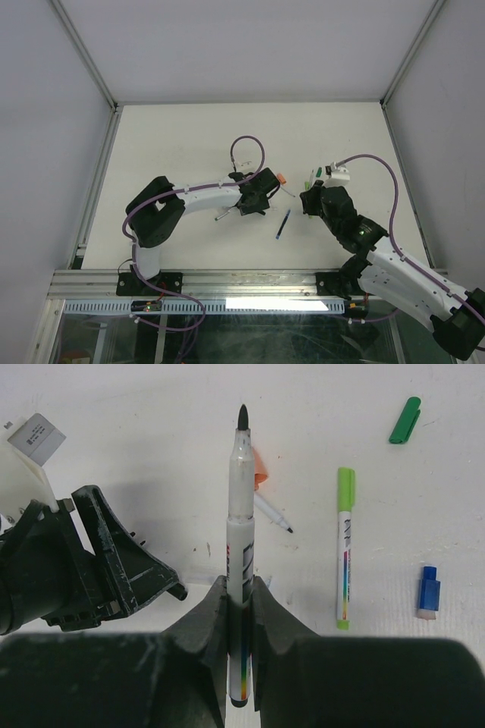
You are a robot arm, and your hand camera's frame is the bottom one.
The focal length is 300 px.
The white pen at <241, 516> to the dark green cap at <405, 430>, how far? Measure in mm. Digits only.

226

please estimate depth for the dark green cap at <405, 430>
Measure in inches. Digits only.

9.9

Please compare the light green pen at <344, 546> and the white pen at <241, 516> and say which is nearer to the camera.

white pen

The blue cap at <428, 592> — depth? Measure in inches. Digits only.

8.6

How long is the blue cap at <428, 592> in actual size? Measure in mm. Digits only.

40

